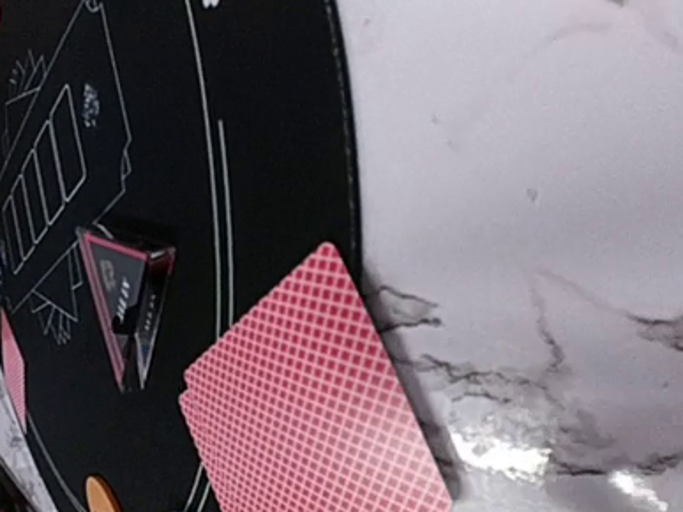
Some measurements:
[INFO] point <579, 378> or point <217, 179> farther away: Point <217, 179>
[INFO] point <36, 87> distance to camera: 10.9 inches
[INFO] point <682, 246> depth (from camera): 3.2 inches
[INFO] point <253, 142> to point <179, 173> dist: 1.6 inches
